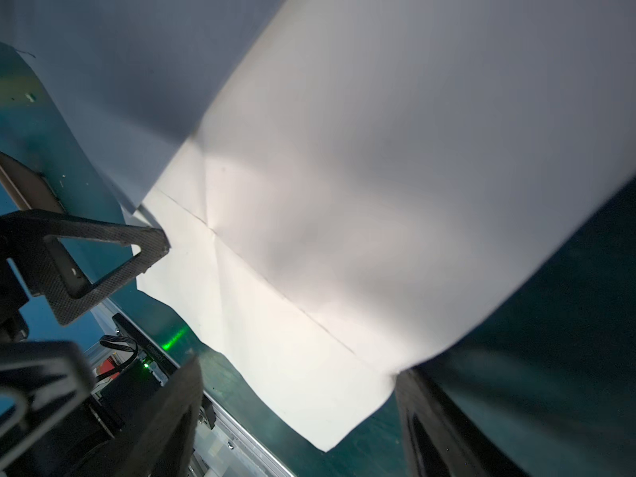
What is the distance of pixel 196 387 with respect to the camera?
0.305ft

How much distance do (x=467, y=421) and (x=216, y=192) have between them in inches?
4.08

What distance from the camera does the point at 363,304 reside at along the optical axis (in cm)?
9.6

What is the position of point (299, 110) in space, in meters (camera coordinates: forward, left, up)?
(0.070, 0.005, 0.032)

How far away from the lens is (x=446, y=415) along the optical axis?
7.4 centimetres

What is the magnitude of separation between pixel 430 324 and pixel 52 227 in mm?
177

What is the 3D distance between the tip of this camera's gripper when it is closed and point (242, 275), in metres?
0.051

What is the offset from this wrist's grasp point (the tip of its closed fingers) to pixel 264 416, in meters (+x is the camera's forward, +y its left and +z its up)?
(0.125, 0.037, -0.090)

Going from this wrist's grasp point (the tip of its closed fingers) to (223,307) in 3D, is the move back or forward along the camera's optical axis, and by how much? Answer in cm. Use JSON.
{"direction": "forward", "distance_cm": 6.2}

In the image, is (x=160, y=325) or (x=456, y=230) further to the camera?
(x=160, y=325)

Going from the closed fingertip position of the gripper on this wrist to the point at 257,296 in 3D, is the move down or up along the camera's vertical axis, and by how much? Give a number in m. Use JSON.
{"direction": "up", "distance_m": 0.019}

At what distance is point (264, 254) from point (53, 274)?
0.122 m

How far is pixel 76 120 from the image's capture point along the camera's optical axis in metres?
0.140

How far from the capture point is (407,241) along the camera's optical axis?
0.075 m

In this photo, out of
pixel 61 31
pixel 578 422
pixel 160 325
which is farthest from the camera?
pixel 160 325

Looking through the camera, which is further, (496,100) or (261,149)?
(261,149)

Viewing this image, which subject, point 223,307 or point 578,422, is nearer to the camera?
point 578,422

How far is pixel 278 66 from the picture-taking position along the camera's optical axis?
66mm

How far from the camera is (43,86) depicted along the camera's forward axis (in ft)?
0.472

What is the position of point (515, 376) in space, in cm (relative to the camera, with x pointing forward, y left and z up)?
(8.0, -5.3, -3.5)

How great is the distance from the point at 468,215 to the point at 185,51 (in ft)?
0.296

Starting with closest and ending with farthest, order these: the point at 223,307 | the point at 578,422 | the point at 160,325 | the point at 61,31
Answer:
the point at 578,422 < the point at 61,31 < the point at 223,307 < the point at 160,325

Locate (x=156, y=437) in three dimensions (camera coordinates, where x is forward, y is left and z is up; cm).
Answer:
(6.8, 4.2, -4.8)

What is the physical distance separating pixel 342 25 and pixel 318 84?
0.012 meters

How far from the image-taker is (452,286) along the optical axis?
0.075 meters

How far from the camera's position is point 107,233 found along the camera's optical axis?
132 mm

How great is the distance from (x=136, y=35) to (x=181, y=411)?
0.115 meters
